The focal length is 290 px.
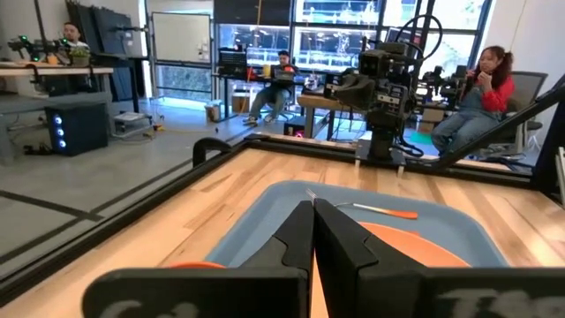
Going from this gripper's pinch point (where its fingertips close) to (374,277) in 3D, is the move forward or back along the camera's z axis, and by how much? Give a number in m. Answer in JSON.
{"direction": "back", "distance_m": 0.057}

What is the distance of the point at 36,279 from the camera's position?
0.31m

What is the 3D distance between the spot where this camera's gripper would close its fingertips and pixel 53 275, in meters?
0.36

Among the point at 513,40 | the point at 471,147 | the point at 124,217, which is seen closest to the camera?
the point at 124,217

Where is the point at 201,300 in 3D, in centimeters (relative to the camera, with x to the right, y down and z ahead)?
(-1.1, 1.8, 3.6)

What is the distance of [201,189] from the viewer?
1.798 feet

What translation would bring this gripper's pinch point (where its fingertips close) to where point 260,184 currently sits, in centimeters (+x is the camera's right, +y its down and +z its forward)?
(-6.0, 2.6, 48.0)

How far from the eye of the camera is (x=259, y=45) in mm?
4271

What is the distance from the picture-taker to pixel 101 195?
2.06 meters

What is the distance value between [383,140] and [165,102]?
483.3cm

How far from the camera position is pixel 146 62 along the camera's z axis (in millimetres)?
4456

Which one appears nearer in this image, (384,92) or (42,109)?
(384,92)

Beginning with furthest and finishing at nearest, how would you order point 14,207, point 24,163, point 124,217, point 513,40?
1. point 513,40
2. point 24,163
3. point 14,207
4. point 124,217

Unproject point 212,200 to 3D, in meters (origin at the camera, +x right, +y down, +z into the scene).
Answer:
(-0.130, 0.068, 0.509)

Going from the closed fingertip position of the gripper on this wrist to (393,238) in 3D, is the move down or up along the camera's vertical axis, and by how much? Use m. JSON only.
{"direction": "down", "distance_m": 0.080}

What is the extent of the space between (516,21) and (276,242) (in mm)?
4801

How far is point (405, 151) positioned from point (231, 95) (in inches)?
152.88

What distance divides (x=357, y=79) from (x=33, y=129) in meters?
3.52

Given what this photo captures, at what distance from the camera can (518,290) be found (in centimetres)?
3.6

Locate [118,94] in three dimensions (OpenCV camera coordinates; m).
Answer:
(-2.262, -0.910, 3.852)

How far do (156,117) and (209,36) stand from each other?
4.843 ft

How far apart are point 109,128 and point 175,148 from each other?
78.5cm

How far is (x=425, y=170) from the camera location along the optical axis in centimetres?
71.6

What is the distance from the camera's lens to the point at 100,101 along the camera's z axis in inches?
116.10

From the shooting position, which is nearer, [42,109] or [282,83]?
[42,109]

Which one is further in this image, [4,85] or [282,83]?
[282,83]

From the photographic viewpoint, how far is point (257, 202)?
46.3 cm
